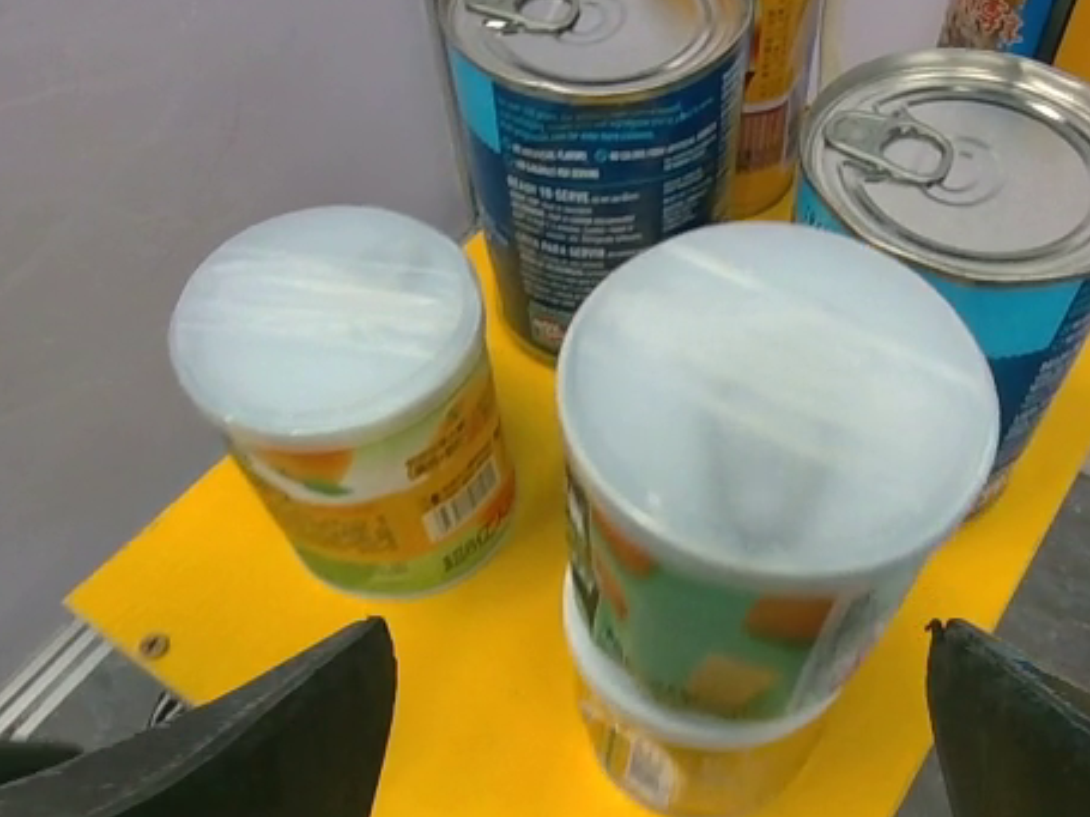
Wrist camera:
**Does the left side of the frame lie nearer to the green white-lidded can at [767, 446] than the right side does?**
No

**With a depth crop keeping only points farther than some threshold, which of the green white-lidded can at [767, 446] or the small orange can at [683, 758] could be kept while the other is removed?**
The small orange can

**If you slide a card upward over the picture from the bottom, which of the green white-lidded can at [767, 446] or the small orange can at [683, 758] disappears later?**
The green white-lidded can

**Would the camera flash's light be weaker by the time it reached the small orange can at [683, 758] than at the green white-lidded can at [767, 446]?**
Yes

